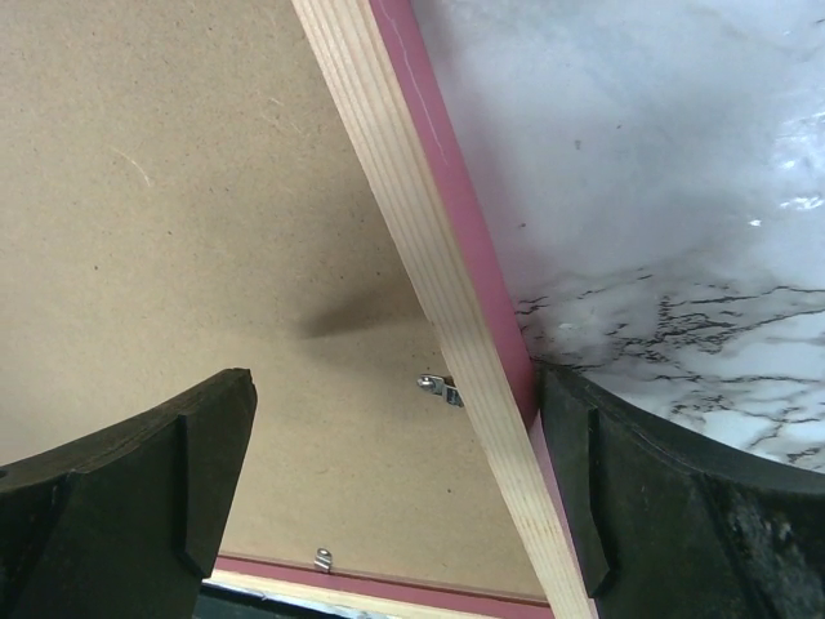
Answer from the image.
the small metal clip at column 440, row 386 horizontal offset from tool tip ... Right: 14 millimetres
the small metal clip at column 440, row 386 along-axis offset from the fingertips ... 9 millimetres
